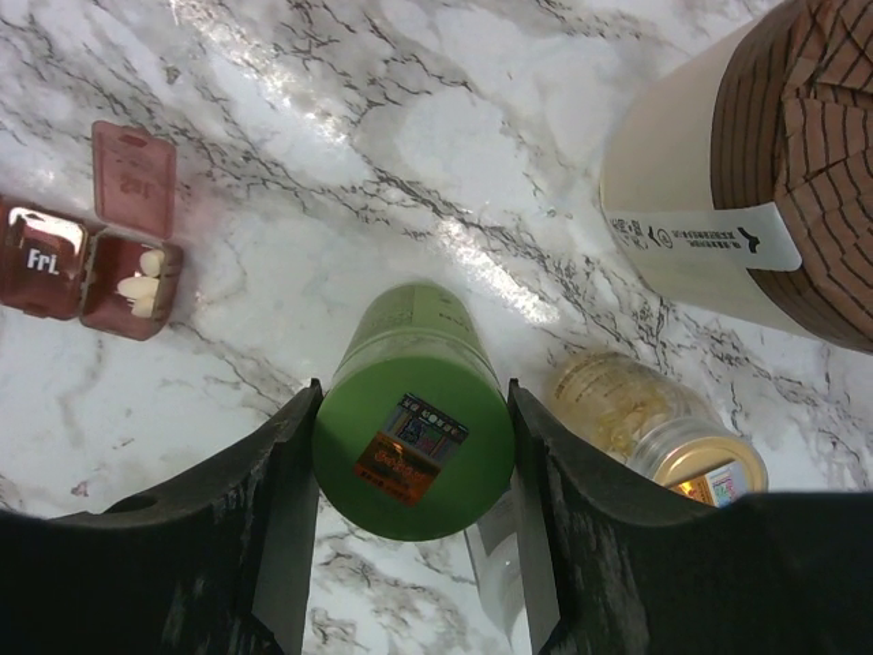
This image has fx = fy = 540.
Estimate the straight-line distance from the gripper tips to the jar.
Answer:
About 9 cm.
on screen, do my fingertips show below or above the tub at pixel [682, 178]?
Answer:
In the picture, the fingertips are below the tub at pixel [682, 178].
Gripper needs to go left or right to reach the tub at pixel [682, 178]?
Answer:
It's right for the tub.
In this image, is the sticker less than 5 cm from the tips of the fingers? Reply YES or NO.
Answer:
YES.
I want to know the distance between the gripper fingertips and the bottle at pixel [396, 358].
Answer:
Close to 3 cm.
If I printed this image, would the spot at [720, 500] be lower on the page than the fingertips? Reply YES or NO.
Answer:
YES.
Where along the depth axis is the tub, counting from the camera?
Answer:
Approximately 17 cm.
